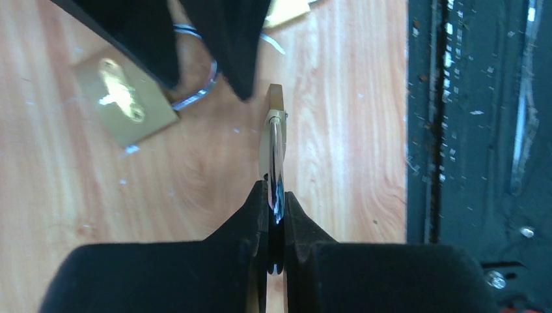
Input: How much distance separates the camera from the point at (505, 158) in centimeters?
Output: 23.7 centimeters
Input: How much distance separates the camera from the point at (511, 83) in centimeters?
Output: 22.5 centimeters
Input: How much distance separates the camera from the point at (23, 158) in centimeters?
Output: 22.0 centimeters
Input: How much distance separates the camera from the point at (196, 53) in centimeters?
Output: 21.1 centimeters
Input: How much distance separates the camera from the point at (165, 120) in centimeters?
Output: 20.7 centimeters
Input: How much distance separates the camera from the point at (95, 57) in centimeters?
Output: 19.7 centimeters
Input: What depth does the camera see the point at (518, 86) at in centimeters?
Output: 22.6 centimeters
